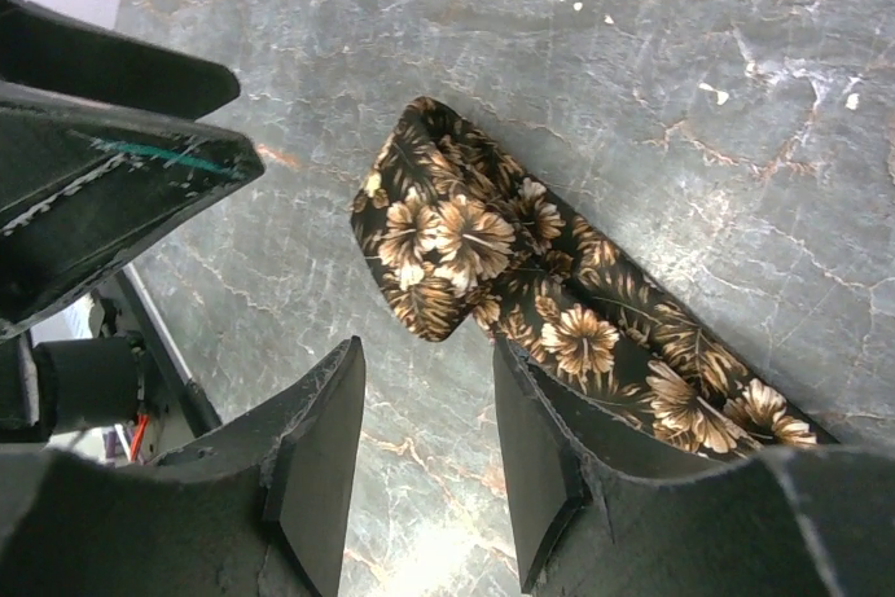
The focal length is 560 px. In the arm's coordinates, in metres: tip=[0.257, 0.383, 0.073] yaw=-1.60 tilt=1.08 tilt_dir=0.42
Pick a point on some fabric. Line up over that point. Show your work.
Fabric: pixel (479, 247)
Spot straight below the gripper: (545, 338)
Error right in the image ≈ 0.005 m (measured parallel to the ground, though from here the point appears left of the landing spot)
Error up in the image ≈ 0.028 m
Image right, in the arm's axes = (cos(yaw), sin(yaw)) = (cos(-1.60), sin(-1.60)) = (-0.029, -1.000)
Image up, in the arm's axes = (-sin(yaw), cos(yaw)) = (1.000, -0.029)
Move = error right × image right + error up × image up = 0.005 × (-0.029, -1.000) + 0.028 × (1.000, -0.029) = (0.028, -0.006) m
New position = tip + move = (0.257, 0.383) + (0.028, -0.006) = (0.285, 0.377) m
Length of the move = √(0.028² + (-0.006)²) = 0.029 m
Lined up to begin with (within 0.02 m)? 0.029 ≥ 0.02, so no
